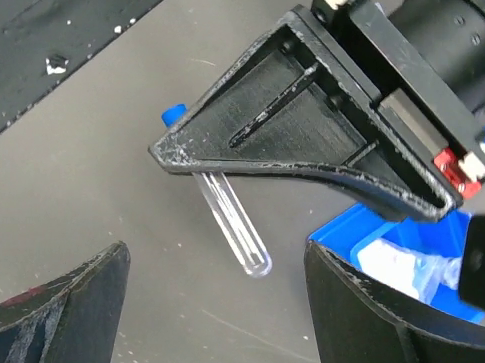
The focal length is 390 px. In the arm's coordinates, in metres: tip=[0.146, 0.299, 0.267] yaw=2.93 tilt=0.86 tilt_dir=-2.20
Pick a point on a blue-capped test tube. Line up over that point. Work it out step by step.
Blue-capped test tube: at (249, 249)
Spot straight below the gripper: (105, 197)
Gap right in the image ≈ 0.025 m
Gap up in the image ≈ -0.003 m
Image right, in the arm's axes = (cos(yaw), sin(yaw)) = (cos(2.93), sin(2.93)) = (-0.978, 0.210)
Image up, in the arm's axes = (-sin(yaw), cos(yaw)) = (-0.210, -0.978)
Move = gap right × image right + gap up × image up = 0.025 × (-0.978, 0.210) + (-0.003) × (-0.210, -0.978) = (-0.024, 0.008) m
Target = tip + move = (0.146, 0.299) + (-0.024, 0.008) = (0.122, 0.307) m
Distance to move = √((-0.024)² + 0.008²) = 0.025 m
Lined up before the move (within 0.02 m)? 0.025 ≥ 0.02, so no
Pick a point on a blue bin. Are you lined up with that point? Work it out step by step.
Blue bin: at (358, 227)
Spot straight below the gripper: (105, 197)
Gap right in the image ≈ 0.275 m
Gap up in the image ≈ -0.038 m
Image right, in the arm's axes = (cos(yaw), sin(yaw)) = (cos(2.93), sin(2.93)) = (-0.978, 0.210)
Image up, in the arm's axes = (-sin(yaw), cos(yaw)) = (-0.210, -0.978)
Move = gap right × image right + gap up × image up = 0.275 × (-0.978, 0.210) + (-0.038) × (-0.210, -0.978) = (-0.261, 0.095) m
Target = tip + move = (0.146, 0.299) + (-0.261, 0.095) = (-0.115, 0.394) m
Distance to move = √((-0.261)² + 0.095²) = 0.278 m
Lined up (within 0.02 m)? 0.278 ≥ 0.02, so no
